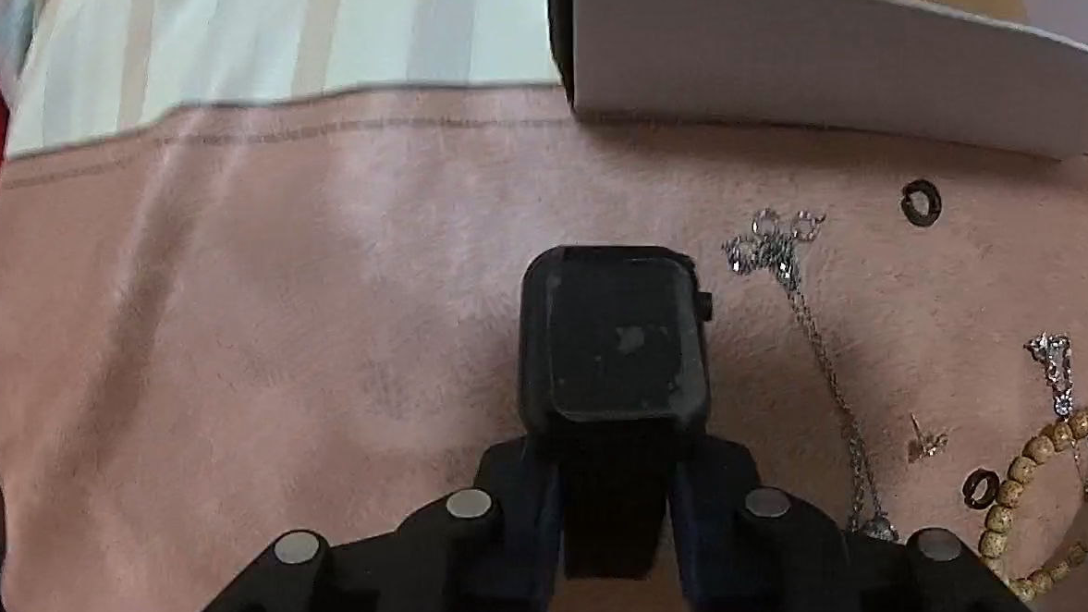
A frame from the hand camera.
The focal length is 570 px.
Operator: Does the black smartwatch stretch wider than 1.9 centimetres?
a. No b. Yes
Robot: b. Yes
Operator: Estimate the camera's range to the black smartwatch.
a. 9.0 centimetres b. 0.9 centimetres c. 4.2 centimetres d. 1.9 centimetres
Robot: a. 9.0 centimetres
